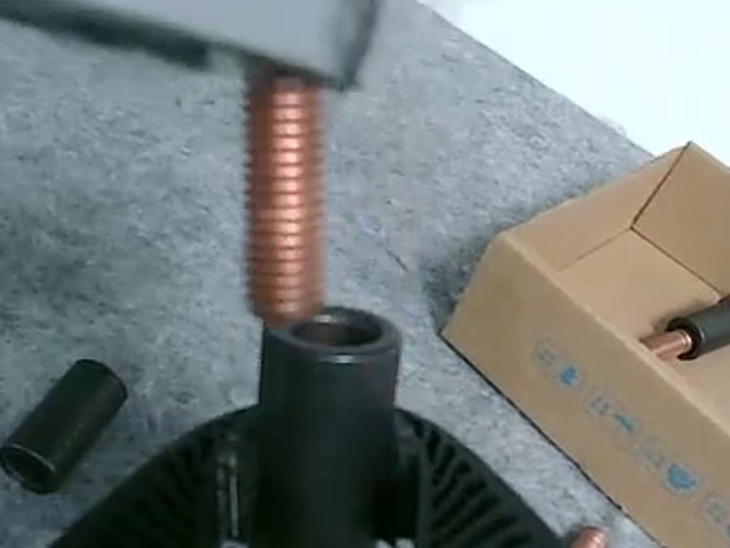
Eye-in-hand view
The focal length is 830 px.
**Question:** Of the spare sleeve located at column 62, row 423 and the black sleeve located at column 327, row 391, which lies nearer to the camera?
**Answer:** The black sleeve

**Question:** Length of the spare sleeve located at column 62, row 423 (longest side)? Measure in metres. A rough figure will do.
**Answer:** Roughly 0.04 m

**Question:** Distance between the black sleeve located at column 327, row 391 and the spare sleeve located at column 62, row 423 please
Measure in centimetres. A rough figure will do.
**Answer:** Roughly 13 cm

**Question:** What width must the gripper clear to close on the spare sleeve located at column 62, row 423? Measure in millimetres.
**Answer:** Roughly 18 mm

